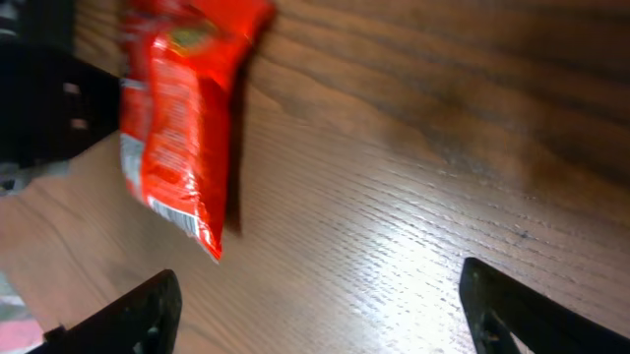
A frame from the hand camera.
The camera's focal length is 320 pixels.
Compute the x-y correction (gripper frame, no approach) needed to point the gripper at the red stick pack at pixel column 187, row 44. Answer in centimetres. left by 6.7 and up by 6.4
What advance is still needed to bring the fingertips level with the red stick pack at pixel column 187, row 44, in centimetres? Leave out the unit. 11.0
